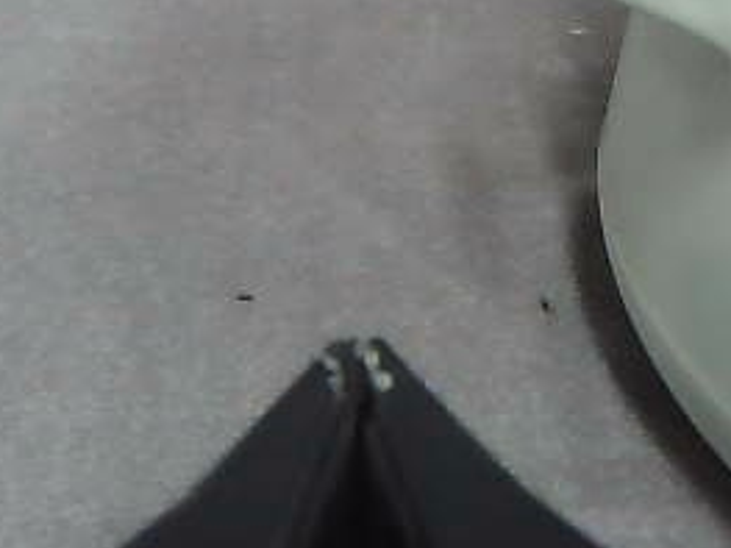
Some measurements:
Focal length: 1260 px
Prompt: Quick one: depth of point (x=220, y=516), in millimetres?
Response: 95 mm

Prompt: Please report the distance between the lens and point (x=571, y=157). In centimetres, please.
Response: 36.1 cm

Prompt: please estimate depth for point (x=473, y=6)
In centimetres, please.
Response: 42.2 cm

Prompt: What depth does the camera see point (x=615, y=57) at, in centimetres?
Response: 40.0 cm

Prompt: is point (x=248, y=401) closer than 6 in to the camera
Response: No

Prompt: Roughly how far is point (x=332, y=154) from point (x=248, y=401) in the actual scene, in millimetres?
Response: 95 mm

